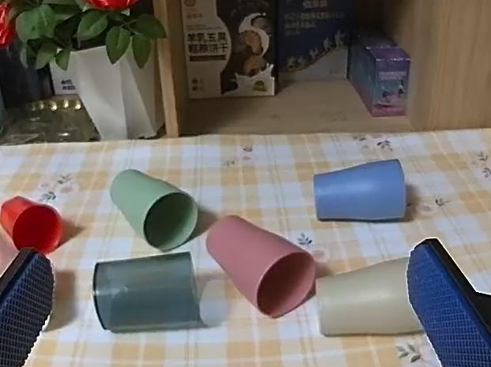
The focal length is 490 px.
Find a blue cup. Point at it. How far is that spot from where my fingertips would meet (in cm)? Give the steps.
Where the fingertips would meet: at (230, 260), depth ≈ 12.9 cm
Blue cup: at (368, 191), depth ≈ 53.4 cm
Ahead = object depth - fingertip depth = 53.4 - 12.9 = 40.5 cm
Right of the fingertips ≈ 15.9 cm
Down from the fingertips ≈ 3.8 cm
Total distance = √(ahead² + right² + down²) = √(40.5² + 15.9² + 3.8²) = 43.7 cm
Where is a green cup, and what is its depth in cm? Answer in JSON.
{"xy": [144, 194], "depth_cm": 52.6}
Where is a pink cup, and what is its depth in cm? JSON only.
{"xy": [249, 251], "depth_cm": 44.1}
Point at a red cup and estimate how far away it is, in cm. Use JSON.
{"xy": [34, 226], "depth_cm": 52.8}
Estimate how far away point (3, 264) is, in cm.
51.4
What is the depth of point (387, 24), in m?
0.92
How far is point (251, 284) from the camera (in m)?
0.42
